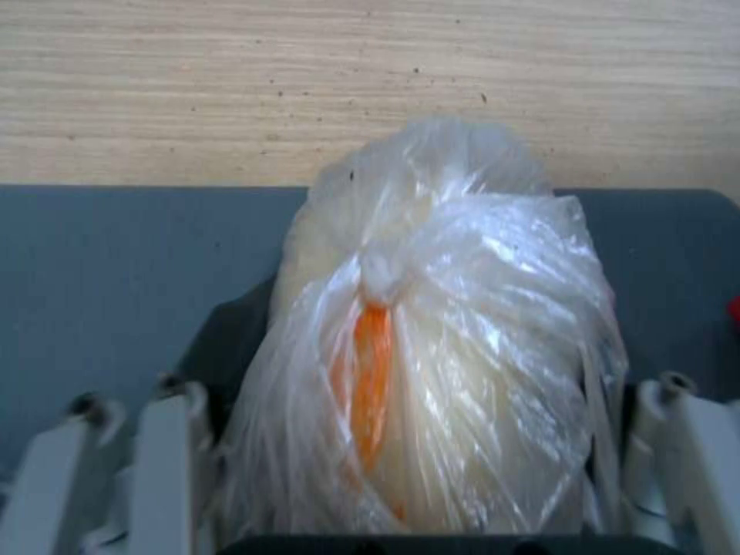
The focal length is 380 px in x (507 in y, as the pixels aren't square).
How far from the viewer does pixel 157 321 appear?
11.2cm

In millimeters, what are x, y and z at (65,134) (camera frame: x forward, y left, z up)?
(143, 118, 43)

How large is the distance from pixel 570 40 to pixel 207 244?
0.222 m

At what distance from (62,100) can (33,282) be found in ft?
0.234

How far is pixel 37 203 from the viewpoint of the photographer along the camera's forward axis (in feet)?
0.415

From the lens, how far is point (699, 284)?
138 millimetres

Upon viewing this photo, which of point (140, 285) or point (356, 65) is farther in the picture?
point (356, 65)

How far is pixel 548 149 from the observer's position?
16.8 centimetres

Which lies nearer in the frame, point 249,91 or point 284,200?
point 284,200

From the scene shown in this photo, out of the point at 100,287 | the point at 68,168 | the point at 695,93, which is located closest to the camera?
the point at 100,287

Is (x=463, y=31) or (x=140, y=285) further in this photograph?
(x=463, y=31)

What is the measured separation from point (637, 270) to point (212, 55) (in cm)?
19.5

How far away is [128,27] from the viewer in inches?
7.10

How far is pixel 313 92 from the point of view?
0.170m

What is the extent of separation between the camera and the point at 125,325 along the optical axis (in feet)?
0.364

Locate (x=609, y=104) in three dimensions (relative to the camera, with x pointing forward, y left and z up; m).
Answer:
(0.191, -0.122, 0.068)

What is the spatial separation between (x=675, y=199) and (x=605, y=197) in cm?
3.4

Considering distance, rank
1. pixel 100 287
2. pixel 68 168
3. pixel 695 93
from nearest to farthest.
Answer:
pixel 100 287 < pixel 68 168 < pixel 695 93

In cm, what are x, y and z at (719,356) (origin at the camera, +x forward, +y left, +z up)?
(12.6, -11.7, -1.9)

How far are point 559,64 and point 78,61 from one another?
0.238 m

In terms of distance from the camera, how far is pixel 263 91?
0.167 m

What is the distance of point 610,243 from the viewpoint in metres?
0.143

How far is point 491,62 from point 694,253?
0.375 feet
